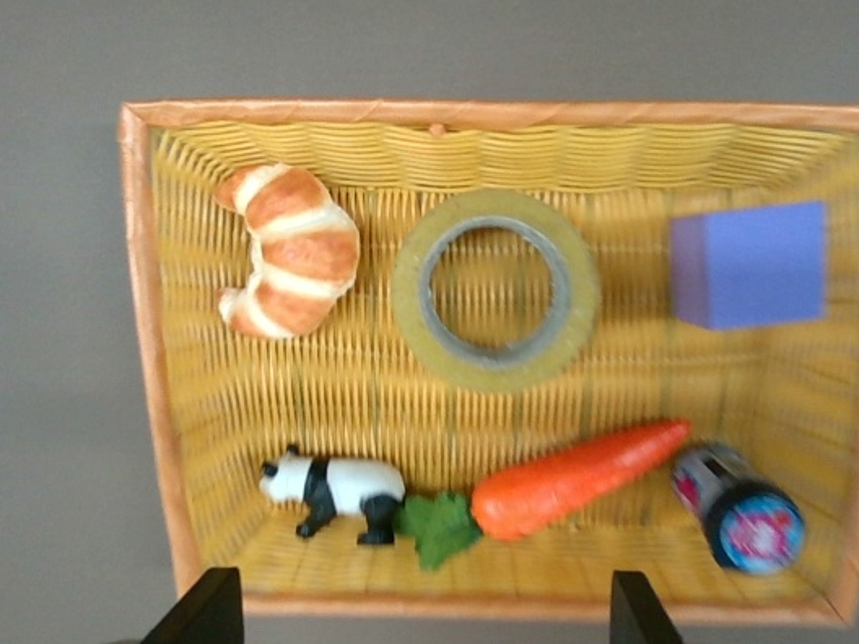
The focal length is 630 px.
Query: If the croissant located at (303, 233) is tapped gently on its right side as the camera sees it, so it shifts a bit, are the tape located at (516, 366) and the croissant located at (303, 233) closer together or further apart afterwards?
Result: further apart
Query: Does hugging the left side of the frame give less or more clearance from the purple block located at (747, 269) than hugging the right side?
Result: more
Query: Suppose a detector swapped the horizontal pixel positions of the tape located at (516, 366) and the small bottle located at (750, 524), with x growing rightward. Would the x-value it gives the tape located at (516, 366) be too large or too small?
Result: too large
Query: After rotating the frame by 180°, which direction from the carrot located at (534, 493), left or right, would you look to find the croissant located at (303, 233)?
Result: right
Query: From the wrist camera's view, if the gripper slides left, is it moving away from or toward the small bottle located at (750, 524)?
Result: away from
